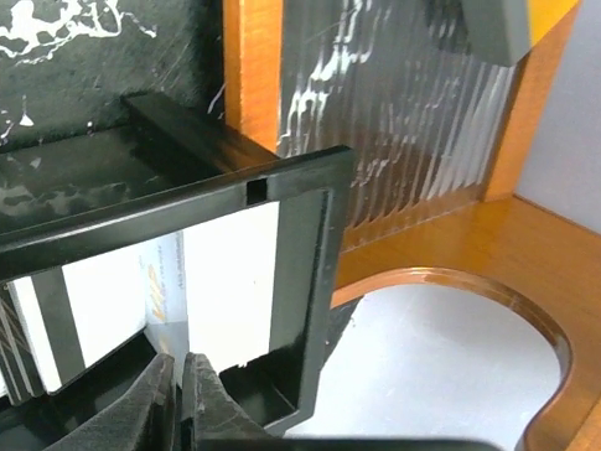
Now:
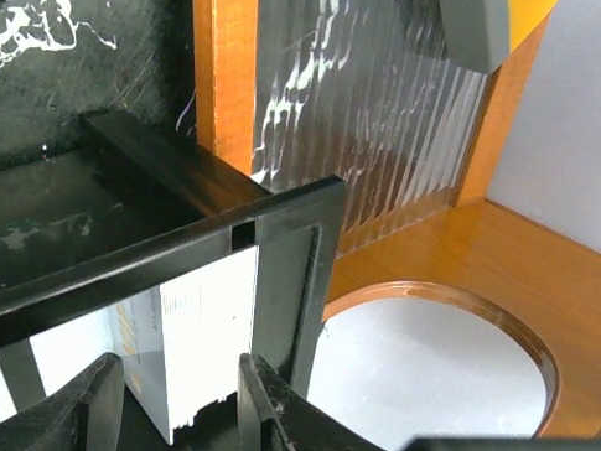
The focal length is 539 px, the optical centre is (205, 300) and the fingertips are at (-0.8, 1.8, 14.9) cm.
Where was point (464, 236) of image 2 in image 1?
[490, 229]
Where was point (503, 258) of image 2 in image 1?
[527, 249]
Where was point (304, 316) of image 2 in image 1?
[317, 280]
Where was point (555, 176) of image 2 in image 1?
[584, 172]
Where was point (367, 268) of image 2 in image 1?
[390, 255]
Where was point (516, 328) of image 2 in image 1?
[532, 312]
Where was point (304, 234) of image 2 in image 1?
[315, 198]
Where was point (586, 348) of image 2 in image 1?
out of view
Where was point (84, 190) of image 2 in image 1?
[123, 162]
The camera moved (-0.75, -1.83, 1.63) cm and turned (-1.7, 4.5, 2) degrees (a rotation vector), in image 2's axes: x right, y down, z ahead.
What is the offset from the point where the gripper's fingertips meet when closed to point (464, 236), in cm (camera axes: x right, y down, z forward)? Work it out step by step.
Match in image 1: (490, 229)
Lens distortion: small
Corrected for the turn = (490, 229) rotated by (1.7, -4.5, -2) degrees = (436, 207)
Shift in y = 207 - 236 = -29 px
Pixels from centre = 207 - 300 = -93 px
Depth = (focal length × move down - pixels from centre × move ahead) / shift = (539 × (-1.83) - (-93) × 1.63) / (-29) = (-986.37 - (-151.59)) / (-29) = -834.78 / (-29) = 28.8 cm
Right of the camera = (x - centre x) × depth / focal length = (464 - 205) × 28.8 / 539 = 13.8 cm
Down from the camera = (y - centre y) × depth / focal length = (236 - 300) × 28.8 / 539 = -3.4 cm
From the fingertips = (right, down, depth) - fingertips = (13.8, -3.4, 28.8) - (-0.8, 1.8, 14.9) = (14.6, -5.2, 13.9) cm
Would the fingertips close on that exact spot? no
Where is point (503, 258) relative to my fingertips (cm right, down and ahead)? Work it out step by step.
Match in image 1: (527, 249)
Lens distortion: small
Corrected for the turn = (527, 249) rotated by (1.7, -4.5, -2) degrees = (471, 225)
Shift in y = 225 - 258 = -33 px
Pixels from centre = 225 - 300 = -75 px
Depth = (focal length × move down - pixels from centre × move ahead) / shift = (539 × (-1.83) - (-75) × 1.63) / (-33) = (-986.37 - (-122.25)) / (-33) = -864.12 / (-33) = 26.2 cm
Right of the camera = (x - centre x) × depth / focal length = (503 - 205) × 26.2 / 539 = 14.5 cm
Down from the camera = (y - centre y) × depth / focal length = (258 - 300) × 26.2 / 539 = -2.0 cm
From the fingertips = (right, down, depth) - fingertips = (14.5, -2.0, 26.2) - (-0.8, 1.8, 14.9) = (15.3, -3.8, 11.3) cm
Would the fingertips close on that exact spot? no
